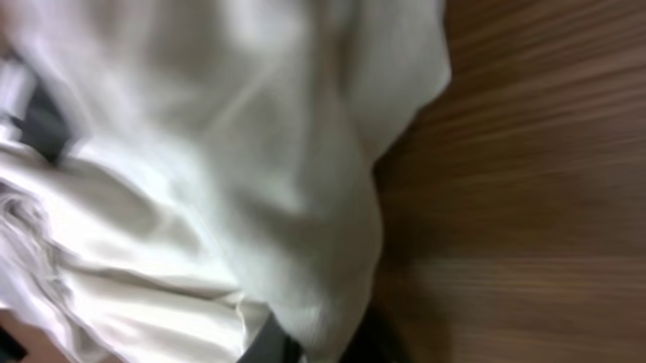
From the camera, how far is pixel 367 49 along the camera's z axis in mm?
72

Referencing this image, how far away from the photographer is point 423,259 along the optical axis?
9.5 cm

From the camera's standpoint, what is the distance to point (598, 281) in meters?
0.078

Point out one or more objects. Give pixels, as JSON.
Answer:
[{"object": "white fabric", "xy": [233, 171]}]

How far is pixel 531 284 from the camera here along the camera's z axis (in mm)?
86

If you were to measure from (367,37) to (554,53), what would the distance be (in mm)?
36

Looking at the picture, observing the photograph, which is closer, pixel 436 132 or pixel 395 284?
pixel 436 132

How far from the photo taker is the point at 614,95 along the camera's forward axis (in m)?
0.060

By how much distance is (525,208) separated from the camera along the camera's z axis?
0.077 metres

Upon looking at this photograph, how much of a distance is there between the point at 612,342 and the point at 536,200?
0.046 metres

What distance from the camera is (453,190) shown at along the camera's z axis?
8.2 cm

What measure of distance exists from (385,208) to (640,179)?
0.177ft

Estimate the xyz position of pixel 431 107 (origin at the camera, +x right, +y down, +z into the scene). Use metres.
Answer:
(0.026, -0.017, 0.075)

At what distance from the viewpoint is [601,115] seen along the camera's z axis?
6.3cm

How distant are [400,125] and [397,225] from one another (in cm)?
3.0

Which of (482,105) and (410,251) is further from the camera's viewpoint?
(410,251)

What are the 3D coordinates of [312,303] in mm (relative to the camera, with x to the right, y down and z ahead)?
(-2, 30, 80)
